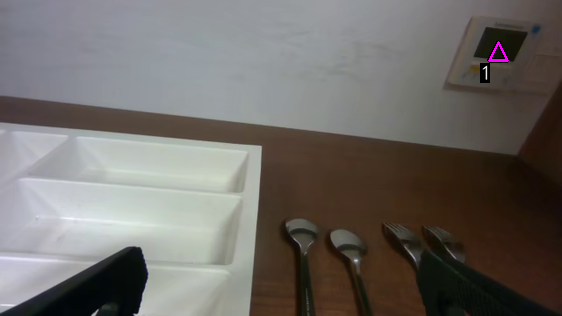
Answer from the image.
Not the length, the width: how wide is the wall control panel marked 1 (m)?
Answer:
approx. 0.149 meters
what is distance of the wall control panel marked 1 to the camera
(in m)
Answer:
approx. 0.556 meters
